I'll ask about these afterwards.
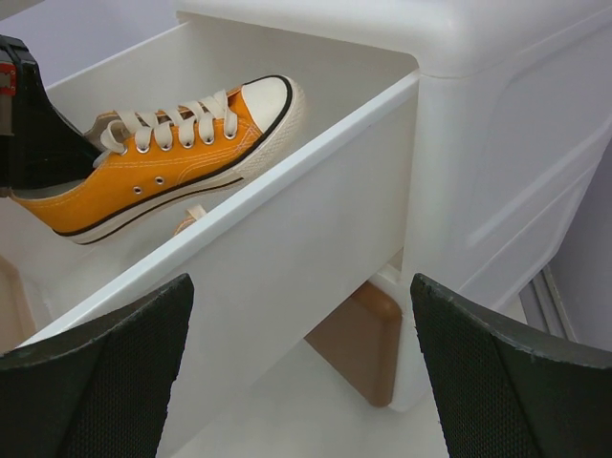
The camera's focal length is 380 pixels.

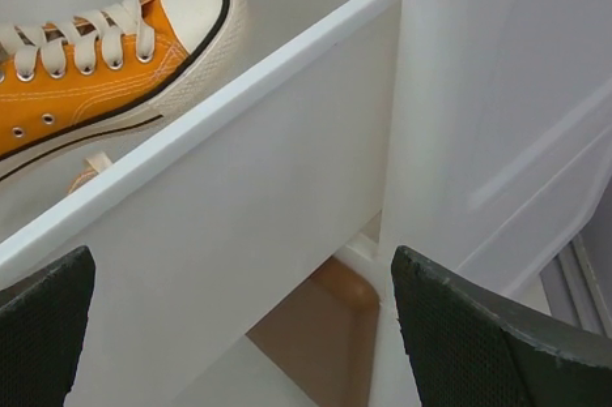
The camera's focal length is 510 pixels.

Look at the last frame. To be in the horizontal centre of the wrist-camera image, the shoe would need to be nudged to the right.
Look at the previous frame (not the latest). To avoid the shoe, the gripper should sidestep right.
